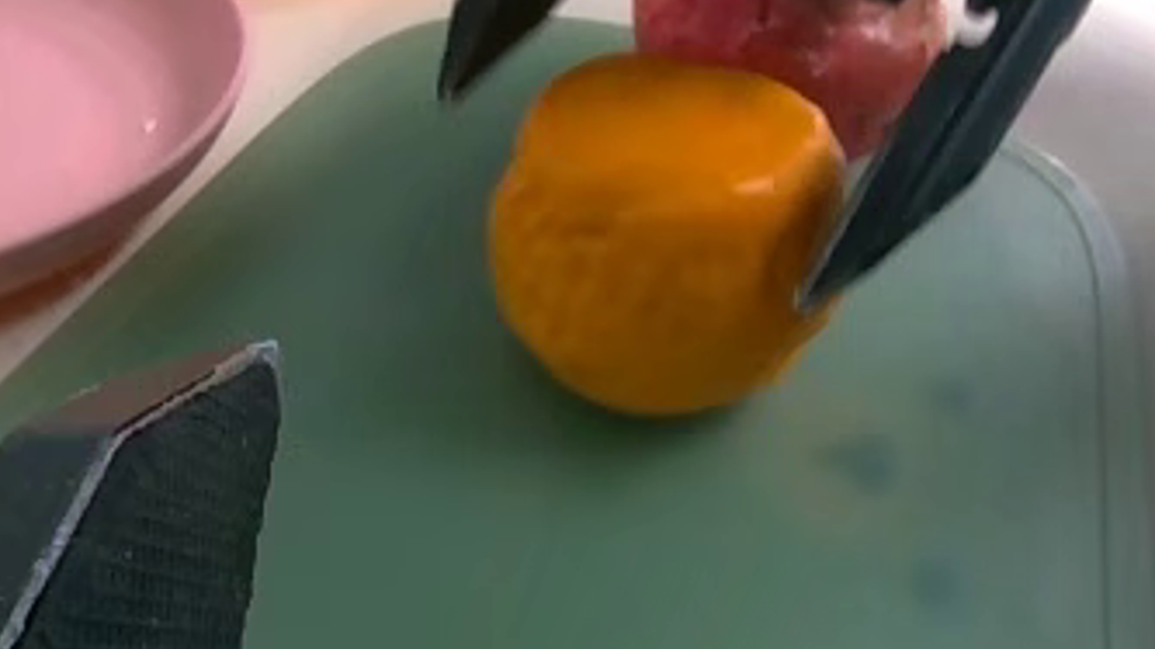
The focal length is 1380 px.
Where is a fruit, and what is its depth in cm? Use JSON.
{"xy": [664, 206], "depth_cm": 23.0}
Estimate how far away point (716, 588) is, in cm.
23.3
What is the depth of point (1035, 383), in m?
0.29
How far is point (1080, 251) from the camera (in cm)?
33.5
